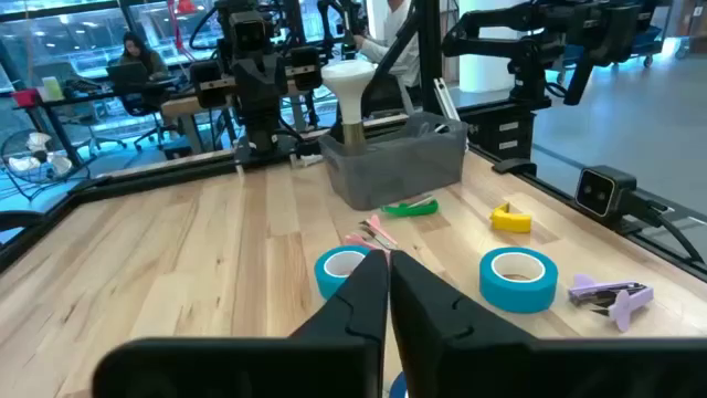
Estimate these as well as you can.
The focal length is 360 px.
my fingertips and the tape roll @ (519, 271), less than 0.4m apart? Answer yes or no.
Answer:
Yes
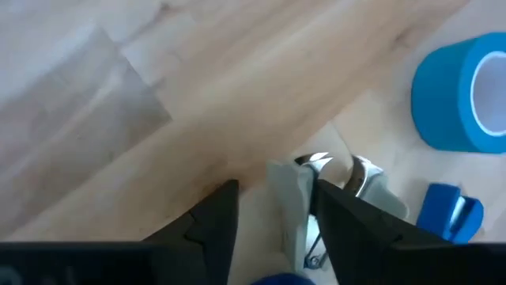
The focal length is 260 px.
my fingertips and the tape @ (459, 81), less than 0.04m apart? Answer yes or no.
Answer:
No
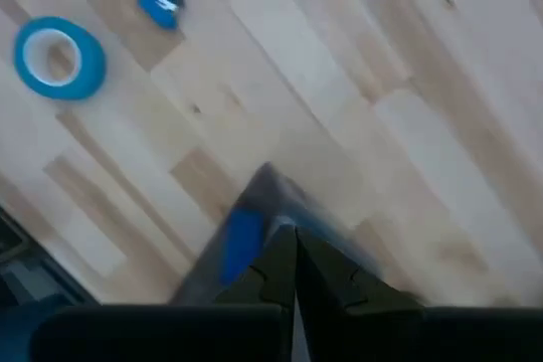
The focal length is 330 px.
my fingertips and the blue tape roll @ (47, 30), less than 0.1m apart? Answer yes or no.
Answer:
No
